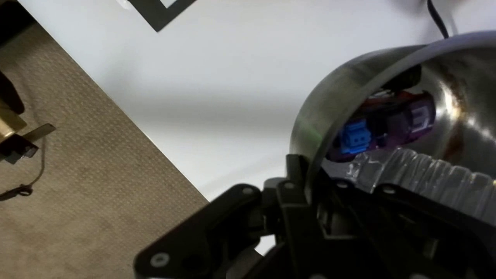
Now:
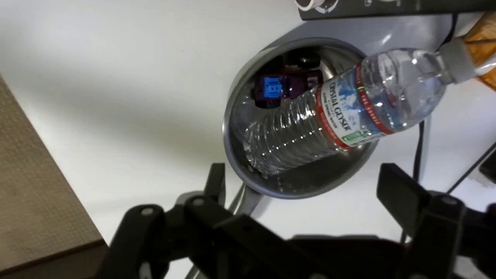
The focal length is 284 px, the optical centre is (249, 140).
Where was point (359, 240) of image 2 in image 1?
on the gripper
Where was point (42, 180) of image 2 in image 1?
[147, 204]
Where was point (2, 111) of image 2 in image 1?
[102, 158]
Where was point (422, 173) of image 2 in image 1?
hidden
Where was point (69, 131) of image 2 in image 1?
[172, 133]
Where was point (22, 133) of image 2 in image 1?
[120, 170]
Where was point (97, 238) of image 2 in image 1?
hidden
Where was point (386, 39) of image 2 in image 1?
out of view
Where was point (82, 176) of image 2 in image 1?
[189, 163]
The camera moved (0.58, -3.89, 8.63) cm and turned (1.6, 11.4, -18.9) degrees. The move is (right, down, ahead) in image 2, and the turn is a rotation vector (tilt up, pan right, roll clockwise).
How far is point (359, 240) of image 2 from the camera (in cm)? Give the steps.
In image 1: it moves with the camera, so can't triangulate
Depth by eye ~ 9.5 cm
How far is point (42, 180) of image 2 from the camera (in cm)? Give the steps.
In image 1: (147, 204)
Lens distortion: small
Corrected for the turn = (147, 204) rotated by (-1.6, -11.4, 18.9) degrees = (58, 169)
Shift in x = 58 - 42 = 16 px
Pixels from centre = 58 - 249 = -191 px
Depth = (focal length * move right - pixels from centre * move ahead) / shift = (284 * 0.58 - (-191) * 8.63) / 16 = (164.72 - (-1648.33)) / 16 = 1813.05 / 16 = 113.3 cm
